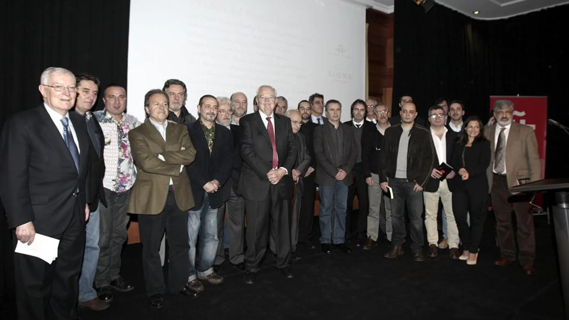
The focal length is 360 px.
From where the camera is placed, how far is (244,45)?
483 centimetres

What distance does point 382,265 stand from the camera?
3574 mm

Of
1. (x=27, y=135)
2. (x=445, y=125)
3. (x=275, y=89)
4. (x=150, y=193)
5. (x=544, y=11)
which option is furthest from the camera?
(x=544, y=11)

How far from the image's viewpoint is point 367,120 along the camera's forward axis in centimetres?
460

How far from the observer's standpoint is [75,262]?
2.20 meters

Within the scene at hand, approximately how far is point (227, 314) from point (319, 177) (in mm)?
1917

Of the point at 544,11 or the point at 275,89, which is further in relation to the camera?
the point at 544,11

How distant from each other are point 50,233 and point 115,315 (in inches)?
32.9

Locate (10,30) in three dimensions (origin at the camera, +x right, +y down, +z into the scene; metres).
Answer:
(-2.33, -1.10, 3.07)

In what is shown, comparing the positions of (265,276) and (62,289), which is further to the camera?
(265,276)

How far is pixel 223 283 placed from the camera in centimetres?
308

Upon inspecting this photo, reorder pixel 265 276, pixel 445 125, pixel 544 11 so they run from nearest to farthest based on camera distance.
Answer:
pixel 265 276 < pixel 445 125 < pixel 544 11

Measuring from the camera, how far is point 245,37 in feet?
15.8

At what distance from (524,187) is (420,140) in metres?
1.84

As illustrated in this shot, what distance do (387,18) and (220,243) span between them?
544cm

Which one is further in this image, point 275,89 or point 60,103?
point 275,89

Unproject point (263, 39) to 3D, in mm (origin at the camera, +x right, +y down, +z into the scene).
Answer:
(-292, -1671, 5012)

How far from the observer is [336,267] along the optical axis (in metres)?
3.51

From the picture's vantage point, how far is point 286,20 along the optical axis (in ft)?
17.3

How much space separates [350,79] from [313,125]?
223 cm

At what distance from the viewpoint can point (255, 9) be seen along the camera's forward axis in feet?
16.1

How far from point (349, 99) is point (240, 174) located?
327 cm

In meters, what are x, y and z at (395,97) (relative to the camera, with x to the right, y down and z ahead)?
(1.96, -1.10, 6.38)
